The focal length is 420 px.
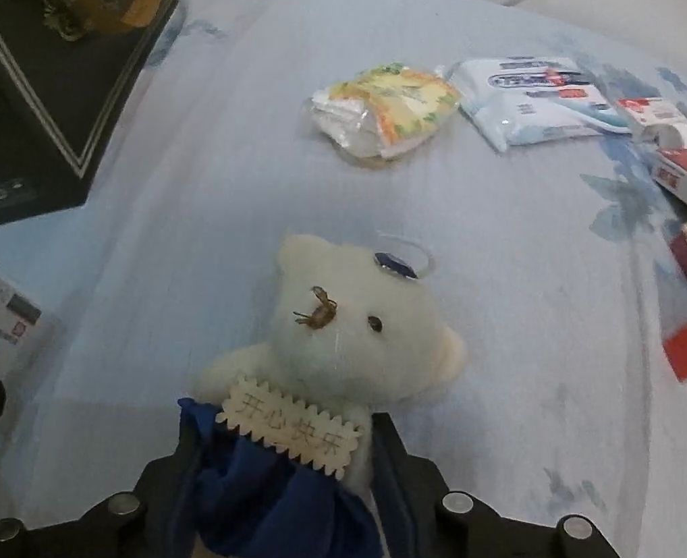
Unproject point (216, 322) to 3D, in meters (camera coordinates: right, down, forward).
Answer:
(-0.049, 0.017, 0.156)

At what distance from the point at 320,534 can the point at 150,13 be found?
30.3 cm

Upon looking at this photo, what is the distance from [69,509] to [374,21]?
0.356 m

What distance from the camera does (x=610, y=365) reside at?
0.477 feet

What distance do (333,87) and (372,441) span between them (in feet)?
0.539

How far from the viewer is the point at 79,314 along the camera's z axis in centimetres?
15.8

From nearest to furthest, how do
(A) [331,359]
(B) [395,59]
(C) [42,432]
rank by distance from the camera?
(A) [331,359], (C) [42,432], (B) [395,59]

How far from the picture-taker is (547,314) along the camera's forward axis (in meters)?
0.157

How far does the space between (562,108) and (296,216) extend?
16.5cm

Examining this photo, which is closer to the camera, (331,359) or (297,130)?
(331,359)

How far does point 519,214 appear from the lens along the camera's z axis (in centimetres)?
18.2

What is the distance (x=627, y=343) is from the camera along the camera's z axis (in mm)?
150

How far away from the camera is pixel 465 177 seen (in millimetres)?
192

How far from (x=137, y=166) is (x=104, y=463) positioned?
0.153 metres

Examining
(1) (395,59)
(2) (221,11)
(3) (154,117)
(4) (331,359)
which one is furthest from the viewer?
(2) (221,11)

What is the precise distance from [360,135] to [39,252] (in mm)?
174

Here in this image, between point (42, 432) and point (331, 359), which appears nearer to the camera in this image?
point (331, 359)

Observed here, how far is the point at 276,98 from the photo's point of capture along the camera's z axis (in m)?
0.224

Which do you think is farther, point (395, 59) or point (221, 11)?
point (221, 11)

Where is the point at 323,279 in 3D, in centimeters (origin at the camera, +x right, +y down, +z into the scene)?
(-0.5, 0.0, 11.0)

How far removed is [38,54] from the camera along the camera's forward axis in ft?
0.449

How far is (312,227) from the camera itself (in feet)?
0.582

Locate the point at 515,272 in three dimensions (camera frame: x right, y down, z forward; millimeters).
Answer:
(73, -4, 166)
